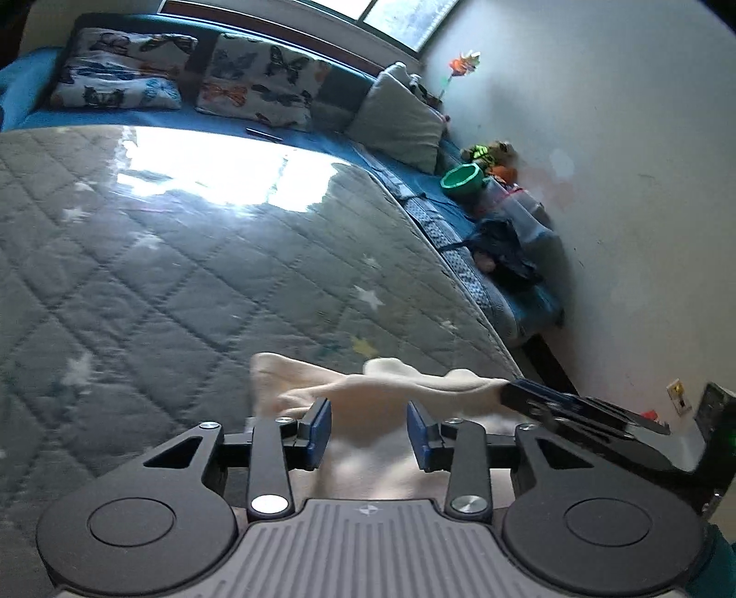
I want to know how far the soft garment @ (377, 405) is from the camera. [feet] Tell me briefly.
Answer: Looks like 0.6ft.
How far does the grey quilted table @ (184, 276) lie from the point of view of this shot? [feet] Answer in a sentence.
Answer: I'd estimate 0.7ft.
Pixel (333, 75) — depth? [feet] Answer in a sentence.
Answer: The camera is 4.8ft from pixel (333, 75).
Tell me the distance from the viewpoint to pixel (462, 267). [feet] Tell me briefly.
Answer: Estimated at 4.4ft.
